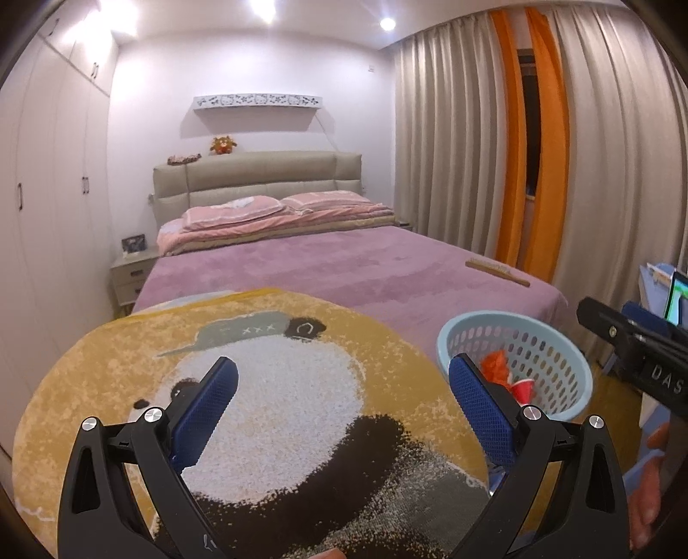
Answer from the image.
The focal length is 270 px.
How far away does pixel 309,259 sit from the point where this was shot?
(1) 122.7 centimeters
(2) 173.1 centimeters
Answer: (1) 122.7 centimeters
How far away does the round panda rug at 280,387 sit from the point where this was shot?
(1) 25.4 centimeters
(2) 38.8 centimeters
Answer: (1) 25.4 centimeters
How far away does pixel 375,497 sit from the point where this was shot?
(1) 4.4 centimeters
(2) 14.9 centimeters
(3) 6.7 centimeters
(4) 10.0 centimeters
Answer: (2) 14.9 centimeters
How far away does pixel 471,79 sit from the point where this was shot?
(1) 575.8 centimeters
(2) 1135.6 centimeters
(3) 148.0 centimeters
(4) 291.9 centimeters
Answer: (3) 148.0 centimeters
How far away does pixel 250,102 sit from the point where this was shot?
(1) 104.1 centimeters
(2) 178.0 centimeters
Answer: (2) 178.0 centimeters
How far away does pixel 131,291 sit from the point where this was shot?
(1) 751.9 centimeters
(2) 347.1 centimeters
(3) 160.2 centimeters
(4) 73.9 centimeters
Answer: (3) 160.2 centimeters
